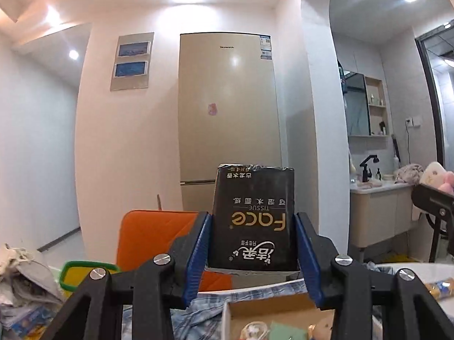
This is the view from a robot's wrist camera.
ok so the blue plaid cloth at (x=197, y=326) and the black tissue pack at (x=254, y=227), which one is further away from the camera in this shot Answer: the blue plaid cloth
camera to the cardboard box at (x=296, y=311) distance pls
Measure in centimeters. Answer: 36.5 cm
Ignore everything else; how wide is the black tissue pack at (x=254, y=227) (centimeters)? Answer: 4.3 cm
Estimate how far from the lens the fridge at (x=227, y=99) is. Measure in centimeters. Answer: 109.9 cm
